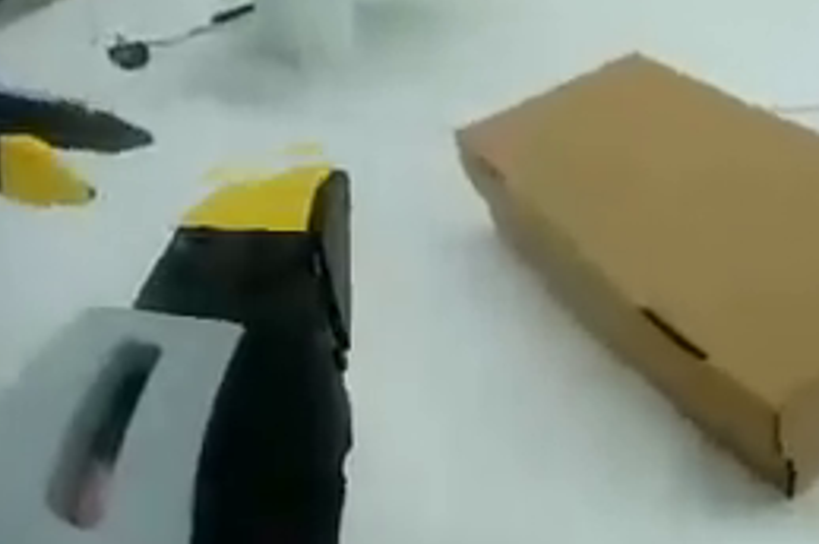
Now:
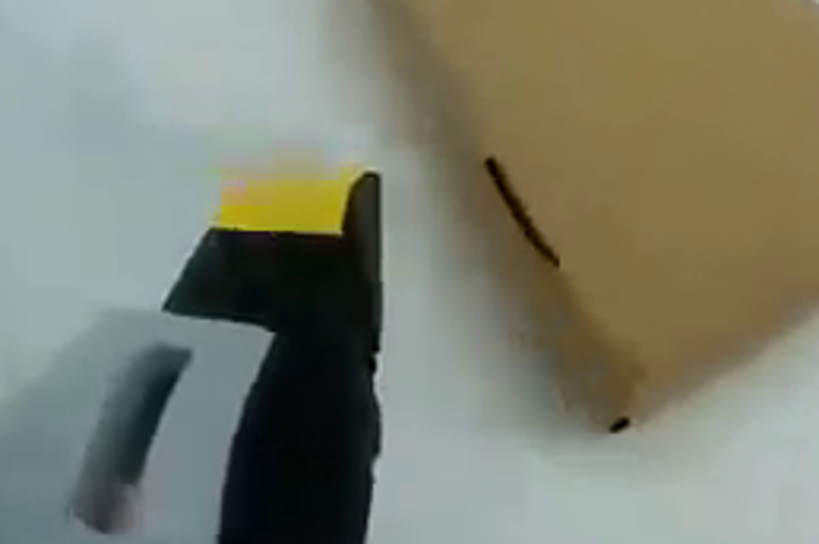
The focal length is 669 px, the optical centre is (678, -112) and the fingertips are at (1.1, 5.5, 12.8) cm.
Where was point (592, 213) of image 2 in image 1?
[719, 320]
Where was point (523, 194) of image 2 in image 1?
[672, 321]
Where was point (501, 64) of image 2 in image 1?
[631, 250]
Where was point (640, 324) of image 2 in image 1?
[768, 376]
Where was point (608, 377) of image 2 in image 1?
[760, 426]
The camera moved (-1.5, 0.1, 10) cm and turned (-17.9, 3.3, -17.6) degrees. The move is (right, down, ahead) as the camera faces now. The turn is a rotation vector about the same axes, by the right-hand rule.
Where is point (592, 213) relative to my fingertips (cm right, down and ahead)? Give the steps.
In image 1: (719, 320)
Lens distortion: too large to triangulate
Estimated depth ≈ 17.2 cm
Right of the camera ≈ -2.4 cm
Down from the camera ≈ 9.2 cm
Offset = (right, down, depth) - fingertips = (-2.4, 9.2, 17.2) - (1.1, 5.5, 12.8) = (-3.5, 3.7, 4.4) cm
Between the fingers? no
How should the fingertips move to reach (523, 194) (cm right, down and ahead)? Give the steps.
In image 1: (672, 321)
Lens distortion: too large to triangulate
Estimated depth ≈ 17.2 cm
Right of the camera ≈ -4.4 cm
Down from the camera ≈ 8.7 cm
Offset = (right, down, depth) - fingertips = (-4.4, 8.7, 17.2) - (1.1, 5.5, 12.8) = (-5.5, 3.2, 4.4) cm
Between the fingers? no
